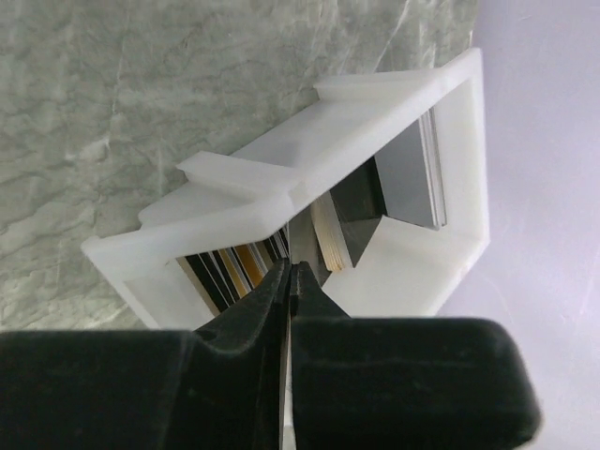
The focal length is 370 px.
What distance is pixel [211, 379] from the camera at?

4.1 cm

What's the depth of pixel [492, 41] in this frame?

35.1 cm

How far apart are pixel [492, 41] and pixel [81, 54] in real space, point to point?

35.8 cm

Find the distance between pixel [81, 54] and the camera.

13.4 cm

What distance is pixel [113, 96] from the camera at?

14.4 cm

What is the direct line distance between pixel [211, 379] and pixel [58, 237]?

13.4 cm

